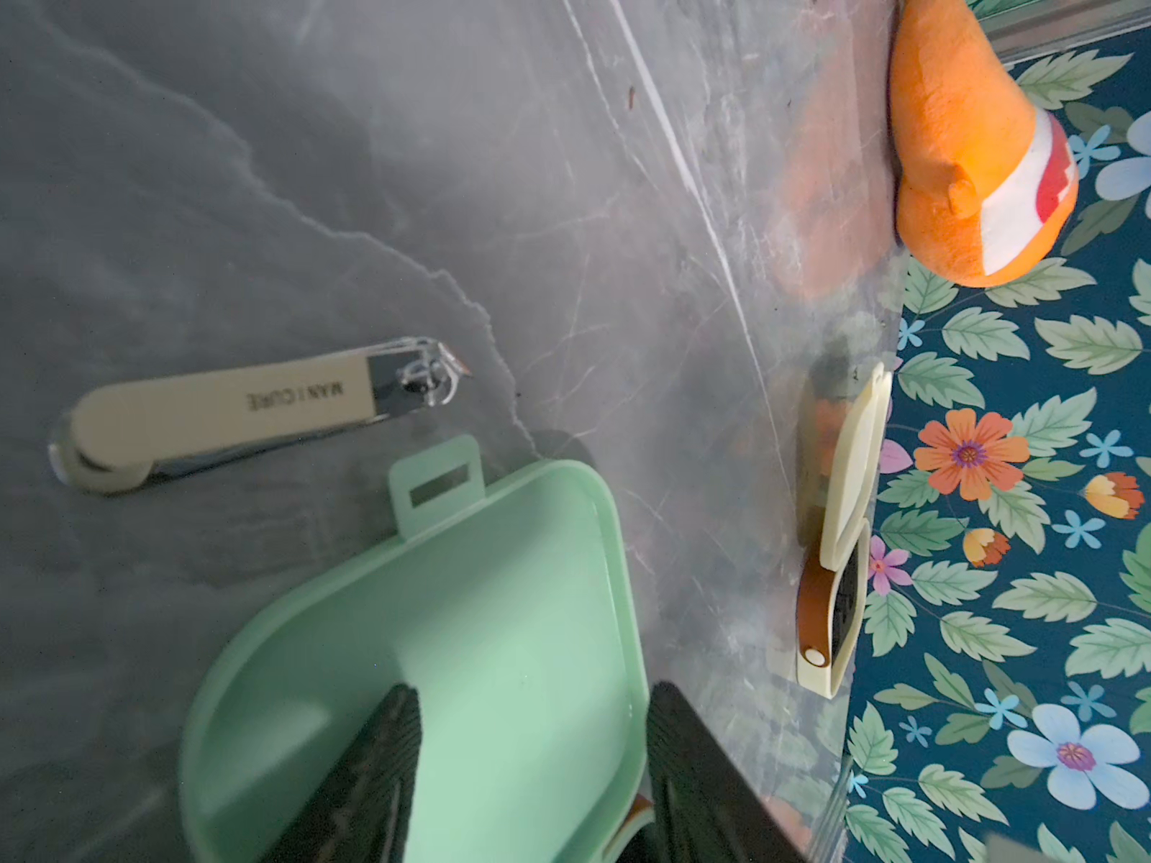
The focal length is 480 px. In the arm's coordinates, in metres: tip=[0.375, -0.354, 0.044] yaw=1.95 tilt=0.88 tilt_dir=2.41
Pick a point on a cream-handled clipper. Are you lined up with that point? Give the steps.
Cream-handled clipper: at (169, 426)
Where the gripper would land if it went straight down: (463, 658)
Error right in the picture ≈ -0.051 m
Error up in the picture ≈ 0.055 m
Picture right, in the arm's axes = (cos(yaw), sin(yaw)) = (cos(1.95), sin(1.95)) = (-0.370, 0.929)
Picture up, in the arm's axes = (-sin(yaw), cos(yaw)) = (-0.929, -0.370)
Move = error right × picture right + error up × picture up = -0.051 × (-0.370, 0.929) + 0.055 × (-0.929, -0.370) = (-0.032, -0.068) m
Target = tip + move = (0.375, -0.354) + (-0.032, -0.068) = (0.343, -0.422) m
Length of the move = √((-0.032)² + (-0.068)²) = 0.075 m
Lined up (within 0.02 m)? 0.075 ≥ 0.02, so no
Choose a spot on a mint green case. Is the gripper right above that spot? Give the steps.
Mint green case: at (485, 606)
Where the gripper would land if it went straight down: (463, 658)
Error right in the picture ≈ 0.006 m
Error up in the picture ≈ 0.009 m
Picture right, in the arm's axes = (cos(yaw), sin(yaw)) = (cos(1.95), sin(1.95)) = (-0.370, 0.929)
Picture up, in the arm's axes = (-sin(yaw), cos(yaw)) = (-0.929, -0.370)
Move = error right × picture right + error up × picture up = 0.006 × (-0.370, 0.929) + 0.009 × (-0.929, -0.370) = (-0.011, 0.002) m
Target = tip + move = (0.375, -0.354) + (-0.011, 0.002) = (0.364, -0.352) m
Length of the move = √((-0.011)² + 0.002²) = 0.011 m
Lined up (within 0.02 m)? 0.011 < 0.02, so yes
